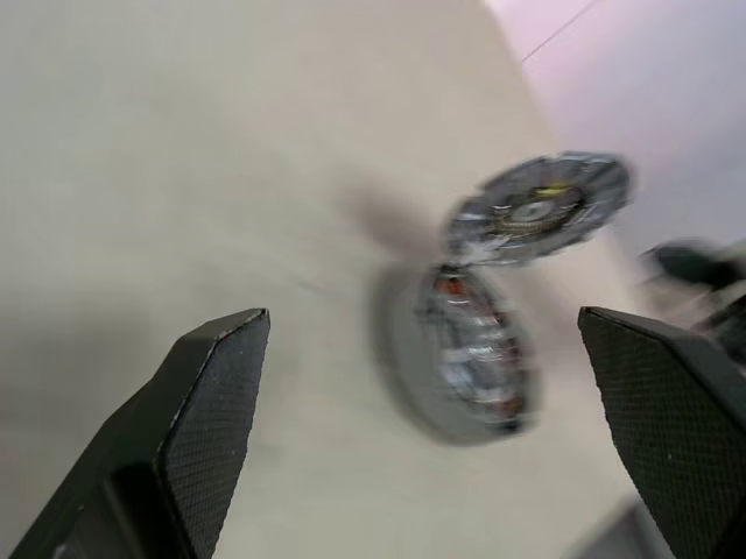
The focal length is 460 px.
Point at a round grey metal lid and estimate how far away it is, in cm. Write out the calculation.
Pixel: (542, 206)
Endpoints: (445, 247), (627, 170)
Span in pixels = √((627 - 445)² + (247 - 170)²) = 198 px
True span ≈ 8.9 cm
Distance = focal length × true span / span in pixels = 460 × 8.9 / 198 = 20.7 cm
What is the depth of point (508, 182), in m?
0.209
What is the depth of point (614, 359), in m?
0.089
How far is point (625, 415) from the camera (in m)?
0.085
